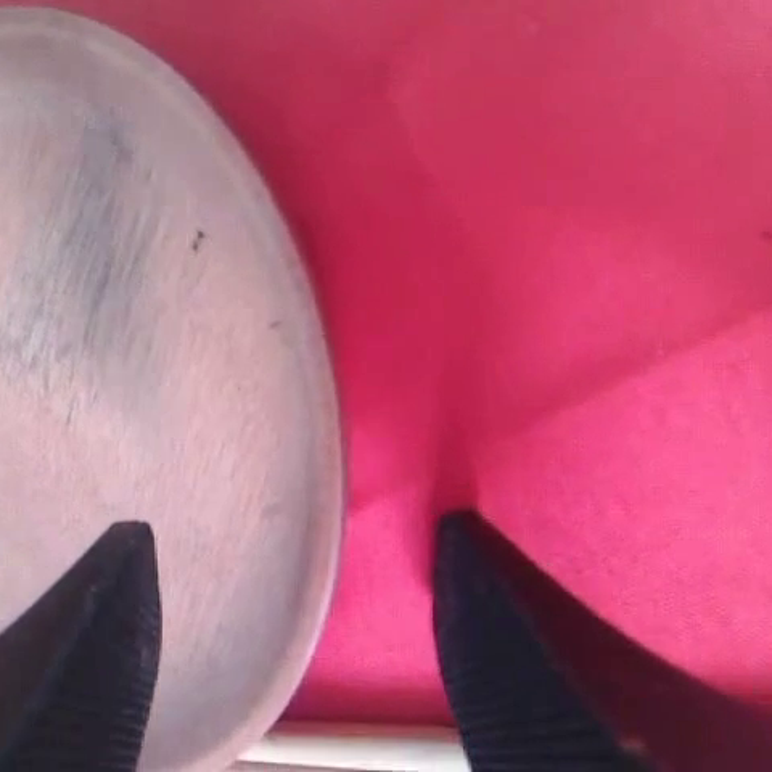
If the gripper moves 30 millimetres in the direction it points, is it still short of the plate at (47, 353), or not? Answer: yes
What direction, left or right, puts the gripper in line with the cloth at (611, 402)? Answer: Right, no doubt.
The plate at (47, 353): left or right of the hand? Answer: It's left for the plate at (47, 353).
